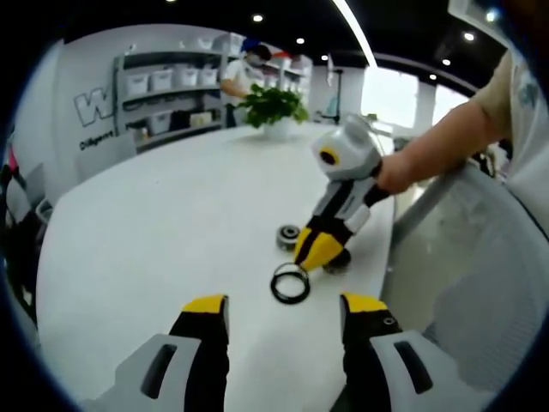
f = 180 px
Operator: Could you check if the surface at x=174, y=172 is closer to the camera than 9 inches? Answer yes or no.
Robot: no
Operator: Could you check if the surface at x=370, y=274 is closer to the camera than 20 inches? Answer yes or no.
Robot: yes
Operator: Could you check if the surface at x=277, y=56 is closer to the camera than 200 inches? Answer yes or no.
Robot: yes
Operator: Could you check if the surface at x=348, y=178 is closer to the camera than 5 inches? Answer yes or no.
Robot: no
